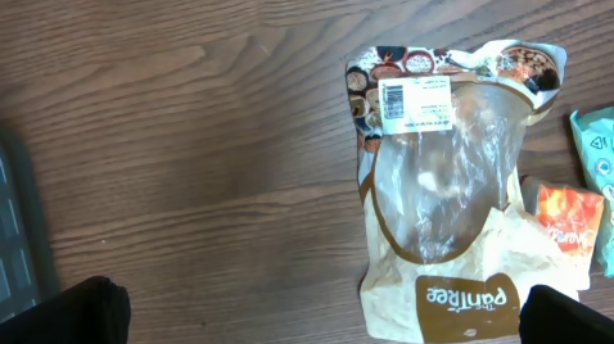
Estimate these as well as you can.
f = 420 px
1. Sighting down the gripper, is the white label @ (414,98) within 1 inch of that line?
No.
2. Estimate the camera's range to the white label @ (414,98).
11.3 inches.
